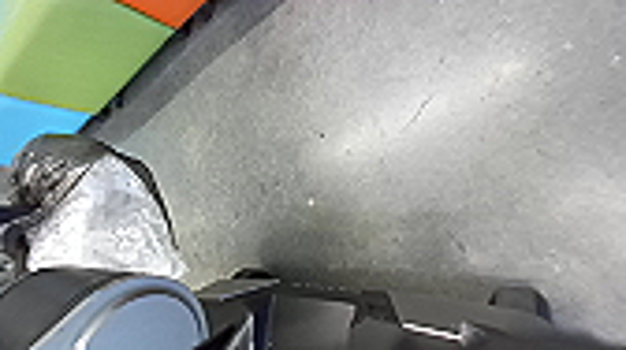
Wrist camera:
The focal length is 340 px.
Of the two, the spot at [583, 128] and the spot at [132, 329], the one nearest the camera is the spot at [132, 329].
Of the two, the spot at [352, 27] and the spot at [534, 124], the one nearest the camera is the spot at [534, 124].
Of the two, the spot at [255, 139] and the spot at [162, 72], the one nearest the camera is the spot at [255, 139].
